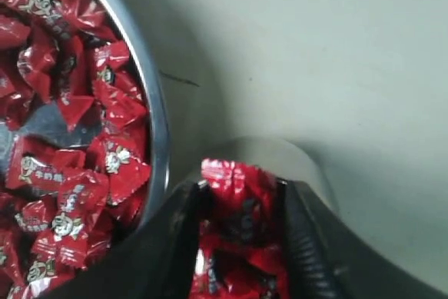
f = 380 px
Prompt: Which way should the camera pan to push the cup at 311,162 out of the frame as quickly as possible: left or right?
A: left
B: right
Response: A

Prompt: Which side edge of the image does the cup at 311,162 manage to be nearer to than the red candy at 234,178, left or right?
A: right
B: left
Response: A

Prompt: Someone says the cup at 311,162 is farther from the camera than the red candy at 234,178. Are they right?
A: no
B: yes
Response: B

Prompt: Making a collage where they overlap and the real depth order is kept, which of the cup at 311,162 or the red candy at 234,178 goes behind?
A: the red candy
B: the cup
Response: B

